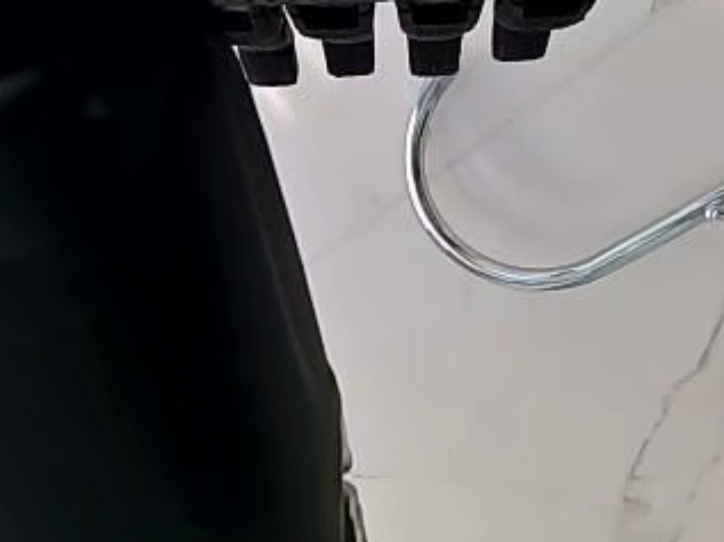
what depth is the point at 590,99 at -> That's 58.8 cm.
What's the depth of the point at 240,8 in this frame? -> It's 9.0 cm away.
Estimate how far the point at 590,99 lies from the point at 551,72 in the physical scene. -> It comes to 4.2 cm.
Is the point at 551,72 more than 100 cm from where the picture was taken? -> Nope
